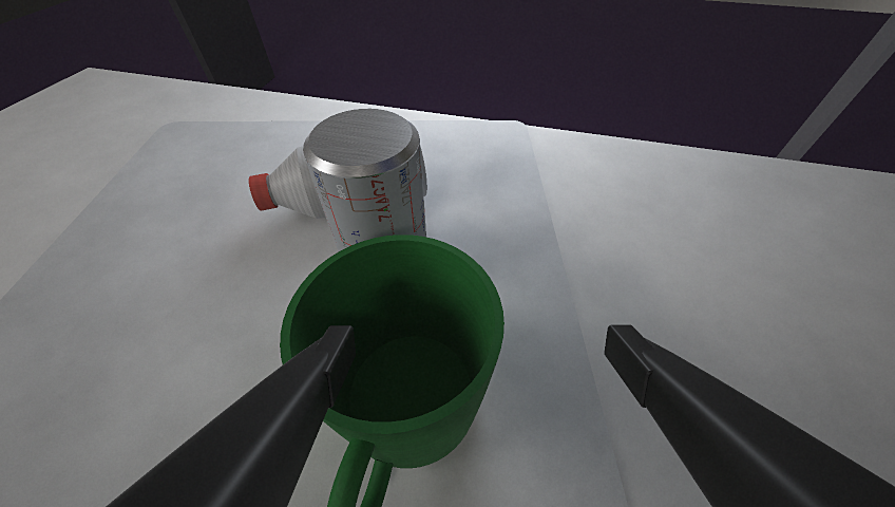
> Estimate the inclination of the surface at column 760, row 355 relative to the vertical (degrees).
~90 deg
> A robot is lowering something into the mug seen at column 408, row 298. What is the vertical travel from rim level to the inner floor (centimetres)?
~9.4 cm
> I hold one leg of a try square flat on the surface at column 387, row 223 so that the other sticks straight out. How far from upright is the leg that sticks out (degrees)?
~90 deg
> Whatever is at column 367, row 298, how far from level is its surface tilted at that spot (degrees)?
~87 deg
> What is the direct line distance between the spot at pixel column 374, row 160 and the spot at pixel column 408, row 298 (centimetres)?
~8.5 cm
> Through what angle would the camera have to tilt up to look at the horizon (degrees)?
~50 deg
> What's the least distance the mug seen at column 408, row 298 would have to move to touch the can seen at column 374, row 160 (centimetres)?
~2.5 cm
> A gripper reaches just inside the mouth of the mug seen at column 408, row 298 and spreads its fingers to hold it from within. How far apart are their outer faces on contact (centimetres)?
~8.8 cm
